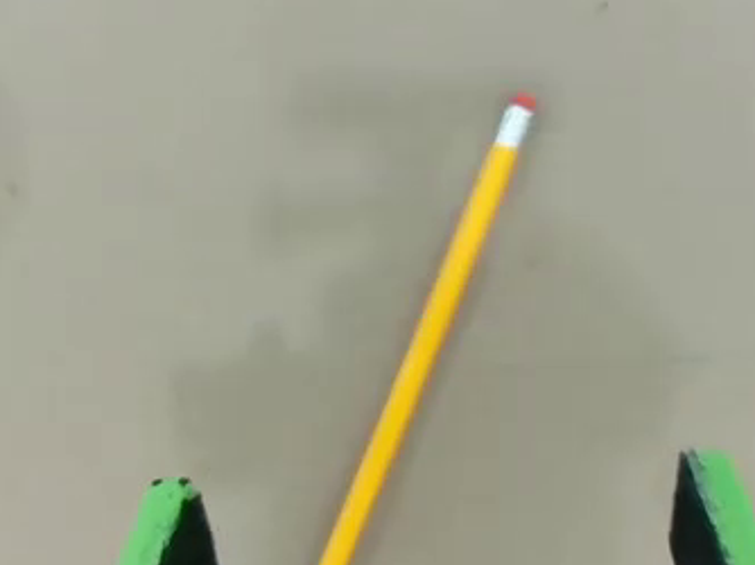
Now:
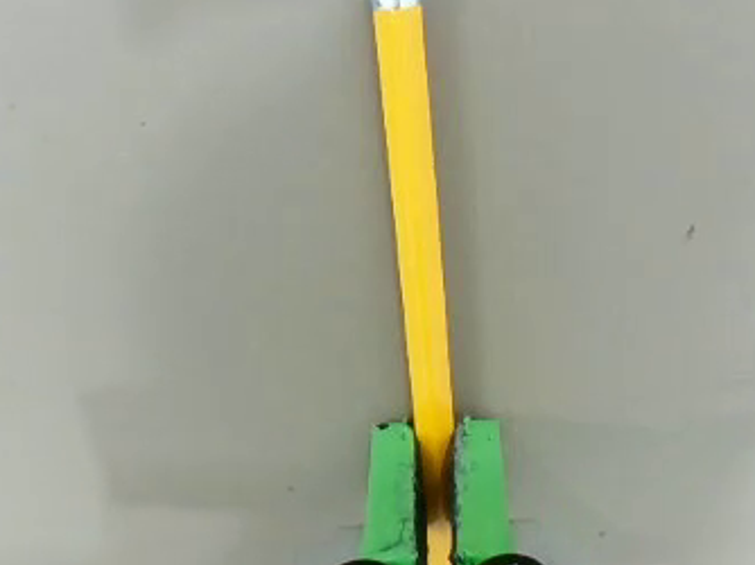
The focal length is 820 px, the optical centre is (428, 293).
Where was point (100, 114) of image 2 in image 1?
[221, 160]
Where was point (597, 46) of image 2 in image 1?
[480, 155]
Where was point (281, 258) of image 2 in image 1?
[303, 254]
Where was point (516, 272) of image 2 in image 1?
[430, 277]
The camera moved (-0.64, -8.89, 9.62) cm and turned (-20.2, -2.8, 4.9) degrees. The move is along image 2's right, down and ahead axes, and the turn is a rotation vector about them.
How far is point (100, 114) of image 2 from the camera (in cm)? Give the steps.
Same point in image 1: (221, 160)
Lens distortion: too large to triangulate
Estimated depth ≈ 12.2 cm
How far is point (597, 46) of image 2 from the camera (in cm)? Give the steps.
Same point in image 1: (480, 155)
Lens distortion: too large to triangulate
Estimated depth ≈ 12.3 cm
